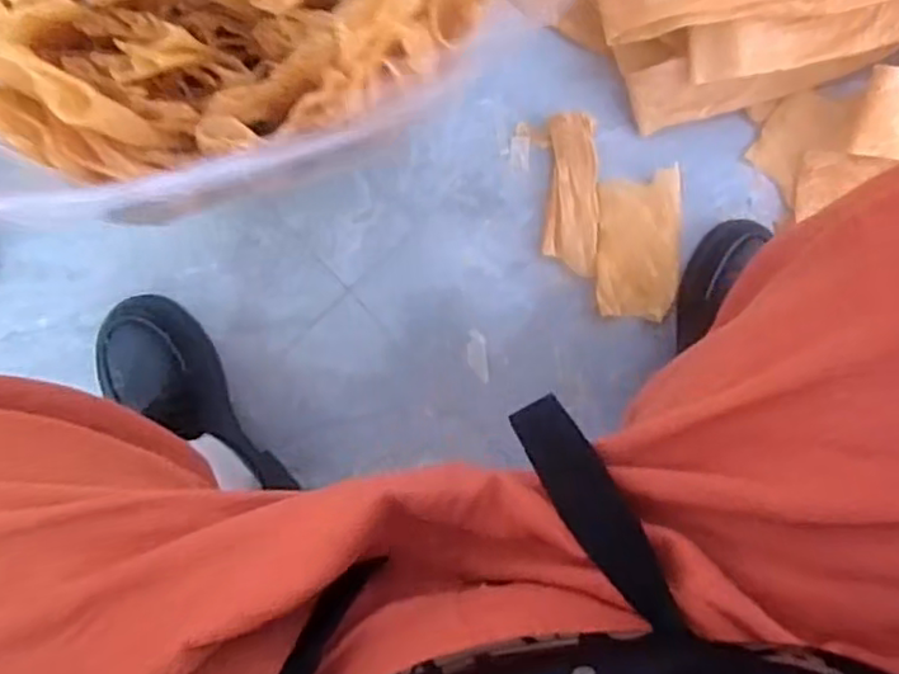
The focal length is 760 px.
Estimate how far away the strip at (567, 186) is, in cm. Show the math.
Endpoints: (574, 112), (572, 274)
Physical size: about 14.7 cm
Apparent size = sqrt((574 - 572)^2 + (274 - 112)^2) = 162 px
Distance from the camera = focal length * physical size / apparent size = 760 * 14.7 / 162 = 69.0 cm
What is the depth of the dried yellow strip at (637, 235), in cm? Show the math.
Endpoints: (661, 169), (653, 323)
Physical size: about 14.1 cm
Apparent size = sqrt((661 - 653)^2 + (323 - 169)^2) = 154 px
Distance from the camera = focal length * physical size / apparent size = 760 * 14.1 / 154 = 69.6 cm
